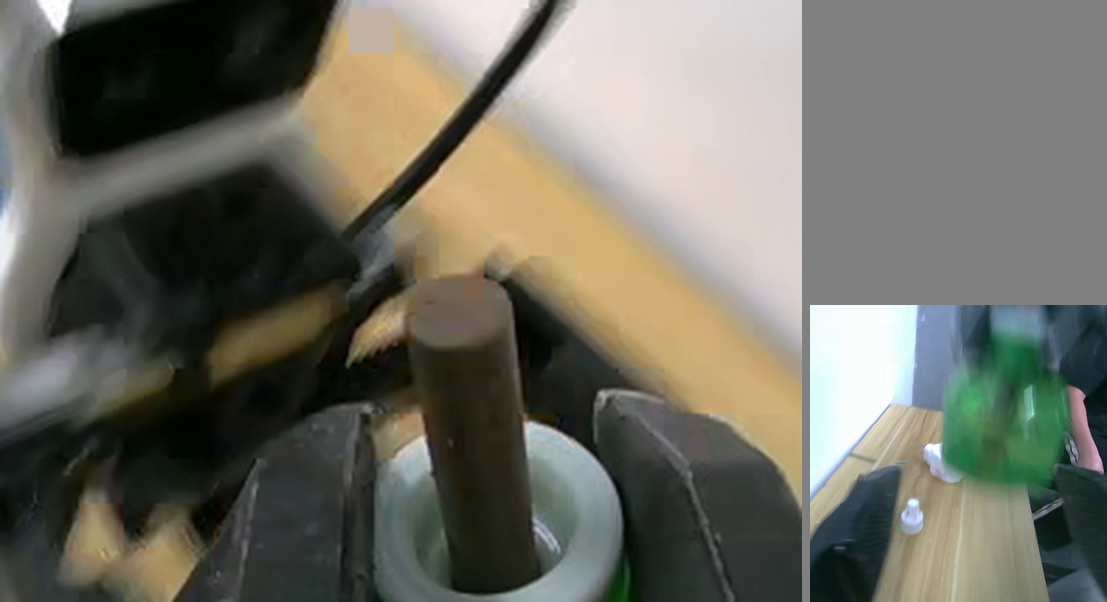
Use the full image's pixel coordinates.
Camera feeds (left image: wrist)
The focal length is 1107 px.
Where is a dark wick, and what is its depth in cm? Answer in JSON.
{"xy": [474, 429], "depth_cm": 8.1}
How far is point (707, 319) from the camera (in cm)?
42.7
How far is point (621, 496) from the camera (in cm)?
9.1
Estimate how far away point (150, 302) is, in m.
0.154
